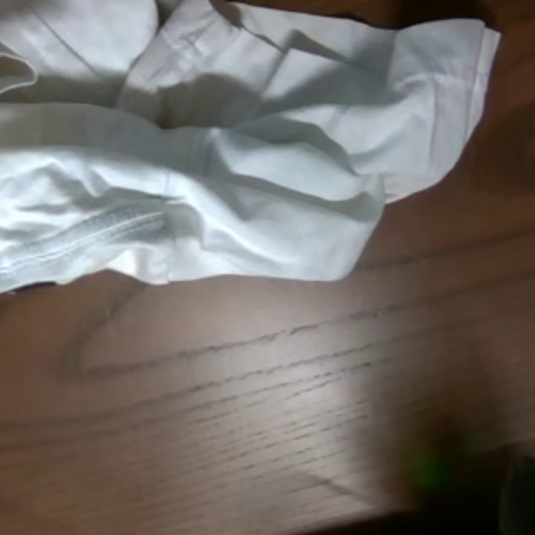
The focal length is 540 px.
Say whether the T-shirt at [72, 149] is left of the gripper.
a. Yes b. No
a
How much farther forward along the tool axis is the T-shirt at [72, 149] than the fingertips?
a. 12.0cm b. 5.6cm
a
